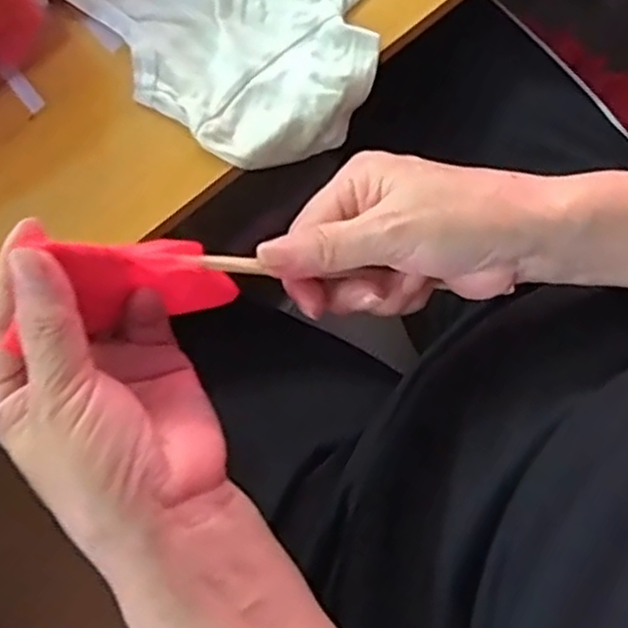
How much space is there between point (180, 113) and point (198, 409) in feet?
0.665

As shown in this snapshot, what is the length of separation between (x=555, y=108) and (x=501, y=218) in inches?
7.75

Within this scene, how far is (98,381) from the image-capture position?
294 mm

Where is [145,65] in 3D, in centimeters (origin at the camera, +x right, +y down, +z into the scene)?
(-10.2, -15.1, 44.8)

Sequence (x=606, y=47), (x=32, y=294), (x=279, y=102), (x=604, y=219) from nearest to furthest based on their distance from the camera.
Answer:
(x=32, y=294) < (x=604, y=219) < (x=279, y=102) < (x=606, y=47)

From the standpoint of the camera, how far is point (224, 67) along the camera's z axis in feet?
1.467

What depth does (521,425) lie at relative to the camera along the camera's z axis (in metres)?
0.337

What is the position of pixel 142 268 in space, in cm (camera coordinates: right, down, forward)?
(-6.6, -1.9, 29.9)

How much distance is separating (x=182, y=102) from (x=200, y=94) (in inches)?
0.45

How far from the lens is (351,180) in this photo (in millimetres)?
326

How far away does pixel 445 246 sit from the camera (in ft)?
1.013

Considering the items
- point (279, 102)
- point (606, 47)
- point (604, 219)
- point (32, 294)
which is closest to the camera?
point (32, 294)

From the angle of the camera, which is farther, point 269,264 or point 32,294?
point 269,264

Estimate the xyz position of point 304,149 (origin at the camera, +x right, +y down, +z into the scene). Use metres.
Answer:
(-0.006, -0.102, 0.456)

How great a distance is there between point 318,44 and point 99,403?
10.25 inches

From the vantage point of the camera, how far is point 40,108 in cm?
47.0

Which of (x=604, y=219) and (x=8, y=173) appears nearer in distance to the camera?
(x=604, y=219)

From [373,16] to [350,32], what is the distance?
0.021m

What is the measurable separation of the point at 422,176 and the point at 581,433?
12.9 centimetres

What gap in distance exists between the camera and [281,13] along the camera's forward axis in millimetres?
452

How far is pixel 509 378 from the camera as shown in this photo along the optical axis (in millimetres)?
356

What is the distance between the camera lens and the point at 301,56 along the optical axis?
0.442m
